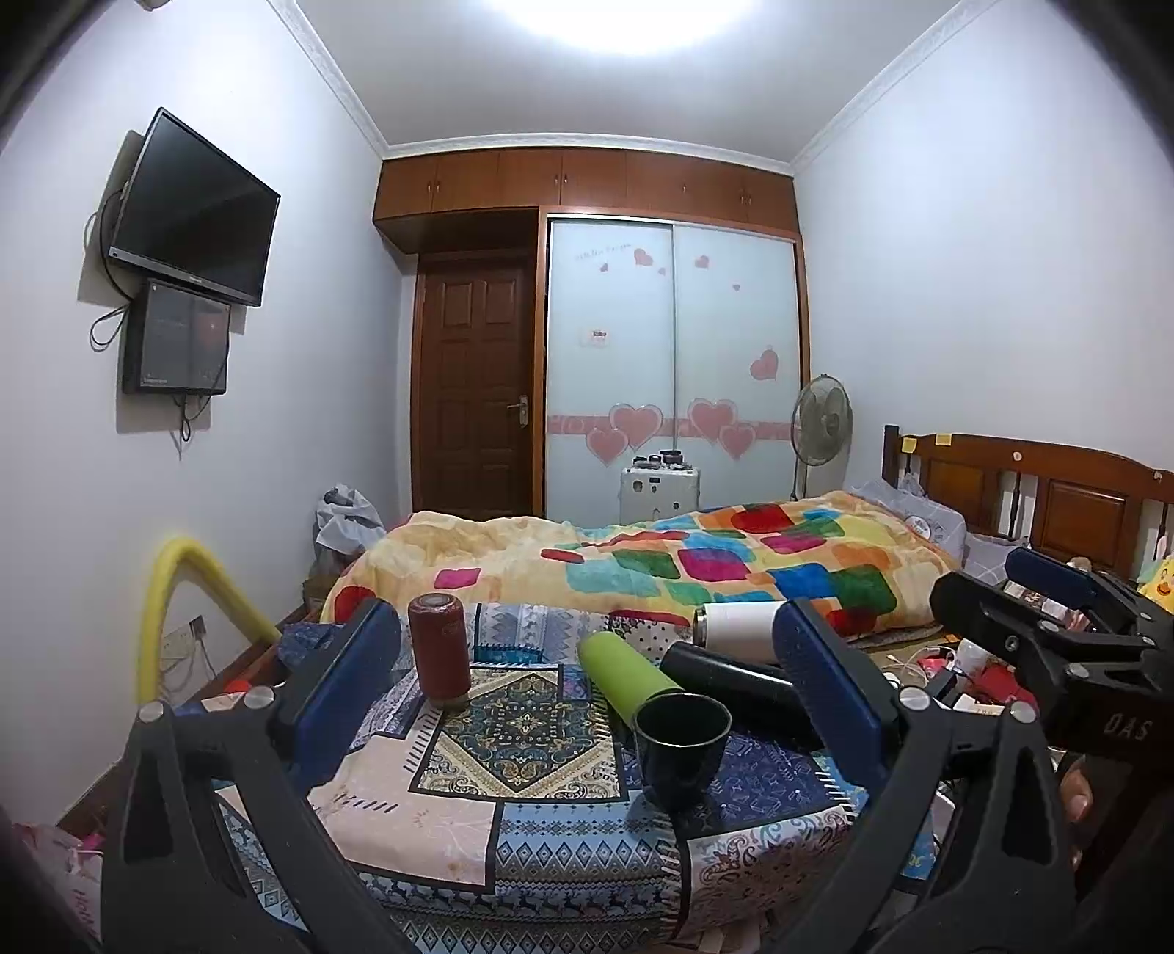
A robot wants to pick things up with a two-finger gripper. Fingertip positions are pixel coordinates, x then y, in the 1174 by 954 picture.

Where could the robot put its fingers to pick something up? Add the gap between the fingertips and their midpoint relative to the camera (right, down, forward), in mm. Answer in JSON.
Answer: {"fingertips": [[621, 742], [737, 749]], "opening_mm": 90, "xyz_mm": [69, 210, 295]}

